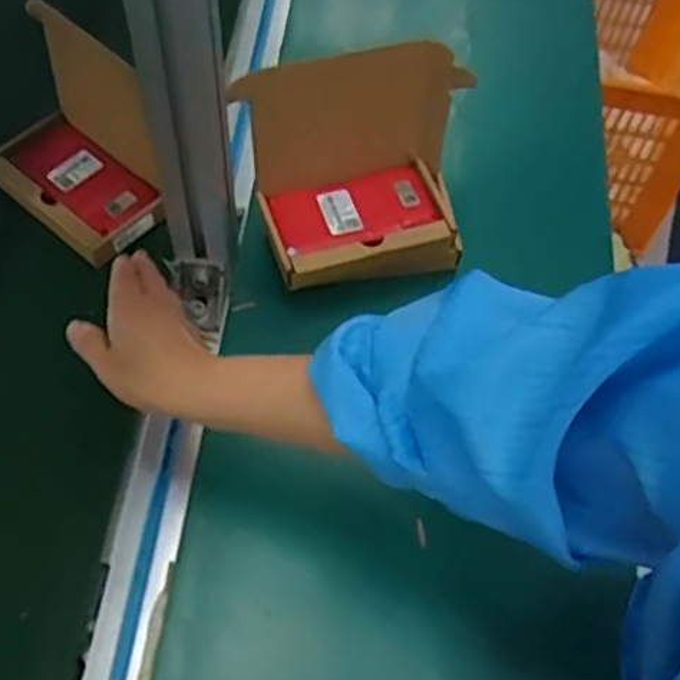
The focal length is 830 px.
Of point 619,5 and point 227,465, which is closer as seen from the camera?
point 227,465

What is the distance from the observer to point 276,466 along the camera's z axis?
56.3cm

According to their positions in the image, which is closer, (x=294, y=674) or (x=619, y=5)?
(x=294, y=674)

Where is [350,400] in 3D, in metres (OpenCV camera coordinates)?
(0.005, 0.030, 0.409)

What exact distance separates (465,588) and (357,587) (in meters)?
0.069

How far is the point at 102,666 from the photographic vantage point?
0.507m

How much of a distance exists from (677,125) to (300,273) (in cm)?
115.6

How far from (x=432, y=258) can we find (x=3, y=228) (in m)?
0.391

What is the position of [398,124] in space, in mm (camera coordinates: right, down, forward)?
(45, -169, 651)

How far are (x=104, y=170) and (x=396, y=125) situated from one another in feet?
0.797

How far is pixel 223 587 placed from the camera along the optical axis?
0.528m

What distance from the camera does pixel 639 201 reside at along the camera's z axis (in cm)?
163.6

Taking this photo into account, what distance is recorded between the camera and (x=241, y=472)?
0.564 meters

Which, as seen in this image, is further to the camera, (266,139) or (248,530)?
(266,139)

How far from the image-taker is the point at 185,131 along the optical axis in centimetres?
50.5

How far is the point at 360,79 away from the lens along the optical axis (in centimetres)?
62.8

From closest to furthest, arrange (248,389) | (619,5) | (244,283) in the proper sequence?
(248,389) → (244,283) → (619,5)

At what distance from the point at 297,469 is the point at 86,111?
0.343 m

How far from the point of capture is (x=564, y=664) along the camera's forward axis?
0.506m

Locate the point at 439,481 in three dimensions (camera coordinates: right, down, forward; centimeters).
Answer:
(4.7, 6.7, 39.2)

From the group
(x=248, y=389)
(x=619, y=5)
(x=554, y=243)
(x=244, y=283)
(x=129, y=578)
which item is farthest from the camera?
(x=619, y=5)

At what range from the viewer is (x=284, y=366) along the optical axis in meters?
0.465

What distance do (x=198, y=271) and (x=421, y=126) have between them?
204 mm
